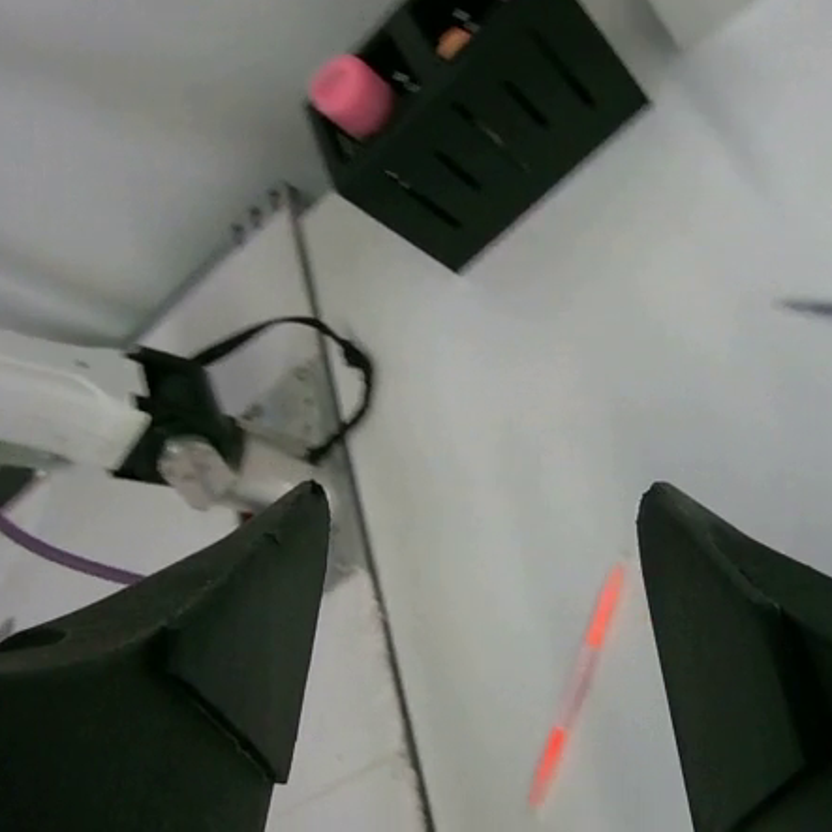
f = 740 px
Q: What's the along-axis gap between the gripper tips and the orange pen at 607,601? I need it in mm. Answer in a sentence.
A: That'd be 100 mm.
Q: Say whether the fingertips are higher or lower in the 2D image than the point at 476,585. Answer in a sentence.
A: The fingertips are higher in the 2D image.
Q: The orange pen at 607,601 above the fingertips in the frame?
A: No.
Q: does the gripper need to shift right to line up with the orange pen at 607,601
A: Yes.
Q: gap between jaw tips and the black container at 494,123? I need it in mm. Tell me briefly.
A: 380 mm.
